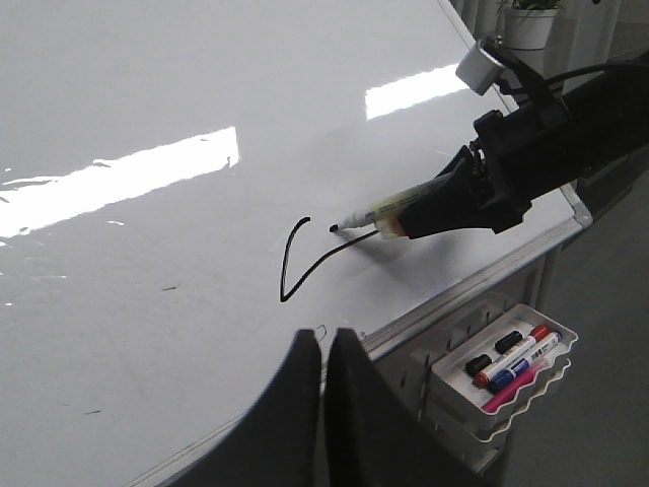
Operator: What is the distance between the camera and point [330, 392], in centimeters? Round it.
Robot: I'd say 10 centimetres.
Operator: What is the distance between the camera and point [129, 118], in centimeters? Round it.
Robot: I'd say 38 centimetres.
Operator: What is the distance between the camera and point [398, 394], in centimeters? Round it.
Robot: I'd say 54 centimetres.
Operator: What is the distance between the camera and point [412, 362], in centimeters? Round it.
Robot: I'd say 54 centimetres.
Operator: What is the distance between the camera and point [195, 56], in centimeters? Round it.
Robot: I'd say 43 centimetres.
